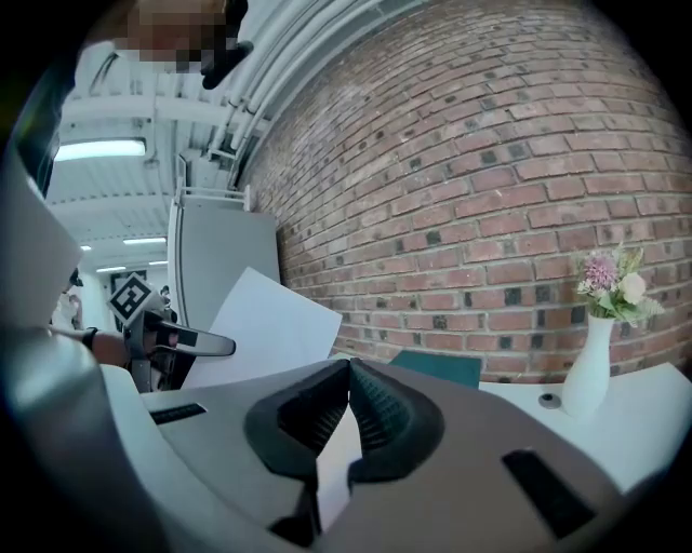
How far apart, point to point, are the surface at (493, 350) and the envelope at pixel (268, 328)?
53.4 centimeters
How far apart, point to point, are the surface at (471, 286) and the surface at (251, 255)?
97.7 centimeters
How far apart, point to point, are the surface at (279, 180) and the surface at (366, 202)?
82.9 centimeters
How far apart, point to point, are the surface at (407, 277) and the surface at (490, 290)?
23.7 centimeters
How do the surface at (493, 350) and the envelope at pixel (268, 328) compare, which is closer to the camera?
the envelope at pixel (268, 328)
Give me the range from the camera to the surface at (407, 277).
49.2 centimeters
